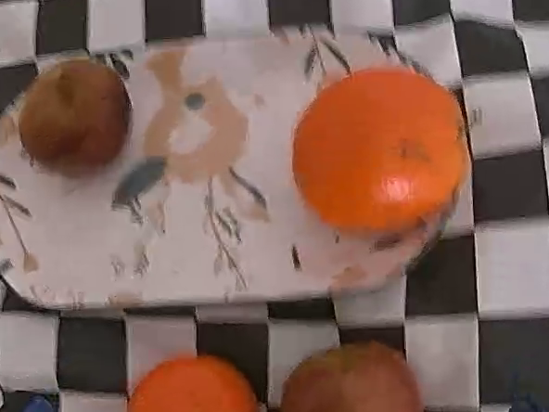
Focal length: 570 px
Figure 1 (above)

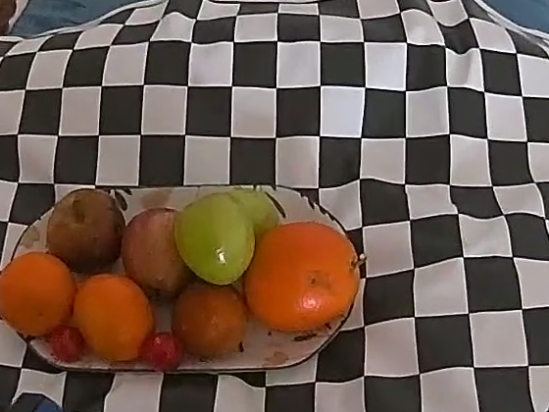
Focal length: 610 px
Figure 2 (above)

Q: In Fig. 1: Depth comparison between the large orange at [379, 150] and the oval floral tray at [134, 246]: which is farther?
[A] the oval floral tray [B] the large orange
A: A
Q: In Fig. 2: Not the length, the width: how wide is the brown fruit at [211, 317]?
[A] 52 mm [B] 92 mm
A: A
